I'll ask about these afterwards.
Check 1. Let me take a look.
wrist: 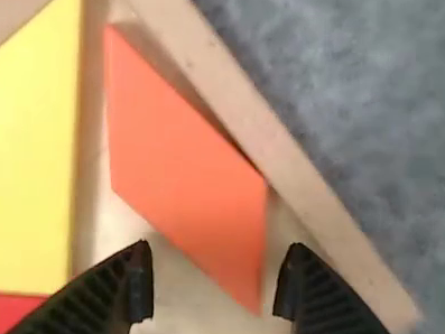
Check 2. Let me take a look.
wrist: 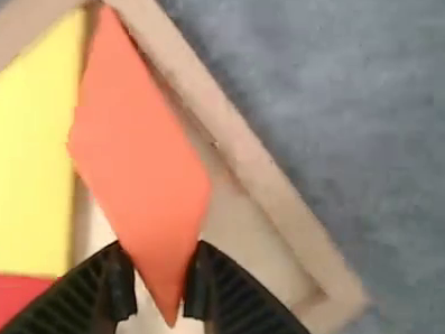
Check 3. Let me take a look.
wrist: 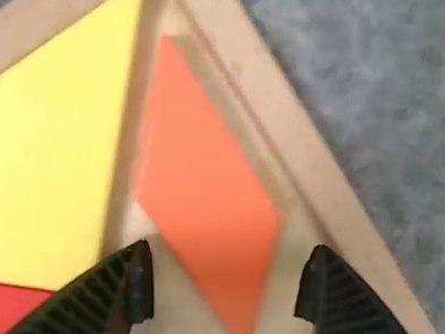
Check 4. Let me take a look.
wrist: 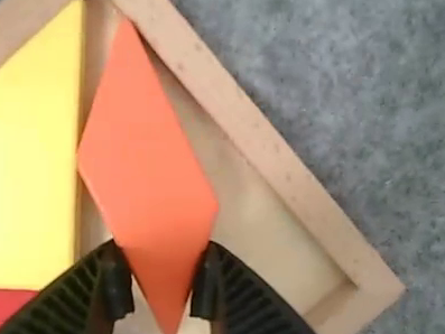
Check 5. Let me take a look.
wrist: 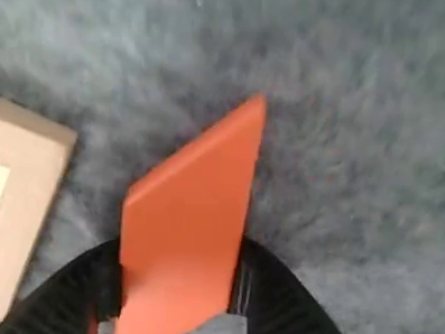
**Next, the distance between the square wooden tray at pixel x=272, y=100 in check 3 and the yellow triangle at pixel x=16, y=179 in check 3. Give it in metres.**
0.058 m

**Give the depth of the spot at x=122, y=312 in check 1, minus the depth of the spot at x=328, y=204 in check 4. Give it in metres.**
-0.028 m

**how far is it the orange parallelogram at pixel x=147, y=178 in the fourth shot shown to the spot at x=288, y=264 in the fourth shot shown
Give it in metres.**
0.052 m

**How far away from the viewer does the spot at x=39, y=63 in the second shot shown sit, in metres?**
0.122 m

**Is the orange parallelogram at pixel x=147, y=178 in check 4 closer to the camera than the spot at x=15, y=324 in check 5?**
No

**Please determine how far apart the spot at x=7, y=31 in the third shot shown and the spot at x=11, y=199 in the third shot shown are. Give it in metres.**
0.035 m

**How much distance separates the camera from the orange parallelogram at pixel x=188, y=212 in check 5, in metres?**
0.102 m

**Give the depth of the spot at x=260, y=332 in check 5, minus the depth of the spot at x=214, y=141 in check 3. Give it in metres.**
-0.021 m

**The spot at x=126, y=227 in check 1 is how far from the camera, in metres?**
0.120 m

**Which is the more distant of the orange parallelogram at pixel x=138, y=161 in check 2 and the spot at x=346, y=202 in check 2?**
The spot at x=346, y=202 in check 2

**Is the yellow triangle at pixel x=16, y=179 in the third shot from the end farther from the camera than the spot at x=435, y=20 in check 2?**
No

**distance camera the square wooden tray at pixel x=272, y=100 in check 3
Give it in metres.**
0.114 m

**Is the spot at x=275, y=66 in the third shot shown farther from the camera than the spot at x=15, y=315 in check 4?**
Yes

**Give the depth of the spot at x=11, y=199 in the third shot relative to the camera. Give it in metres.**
0.106 m

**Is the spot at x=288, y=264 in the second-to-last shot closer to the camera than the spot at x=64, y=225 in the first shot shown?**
No

